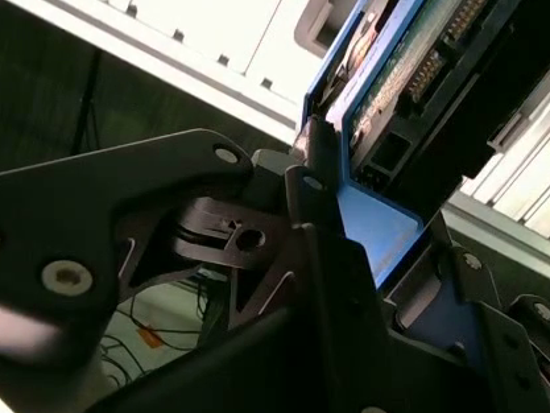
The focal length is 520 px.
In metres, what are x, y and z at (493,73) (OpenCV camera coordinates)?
(0.051, -0.031, 0.118)

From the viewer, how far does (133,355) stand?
1.599 meters

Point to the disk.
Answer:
[434,49]

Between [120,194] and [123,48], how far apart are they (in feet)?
1.265

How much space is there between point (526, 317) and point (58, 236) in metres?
0.100

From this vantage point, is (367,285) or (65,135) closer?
(367,285)

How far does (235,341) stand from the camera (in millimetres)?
78

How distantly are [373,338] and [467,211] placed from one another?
442mm

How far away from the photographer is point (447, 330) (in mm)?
108

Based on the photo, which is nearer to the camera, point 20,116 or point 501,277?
point 20,116

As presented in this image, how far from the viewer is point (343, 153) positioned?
0.143 metres

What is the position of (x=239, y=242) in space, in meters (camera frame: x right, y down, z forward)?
(-0.007, 0.008, 0.115)

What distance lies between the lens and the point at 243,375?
7.3 cm

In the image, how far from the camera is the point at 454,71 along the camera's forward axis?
0.120 metres

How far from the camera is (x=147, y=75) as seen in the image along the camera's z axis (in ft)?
4.218

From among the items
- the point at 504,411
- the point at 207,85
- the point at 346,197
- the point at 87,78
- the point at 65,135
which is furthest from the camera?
the point at 65,135

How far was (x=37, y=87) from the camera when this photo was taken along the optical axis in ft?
4.375

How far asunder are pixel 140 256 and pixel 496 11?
92 mm
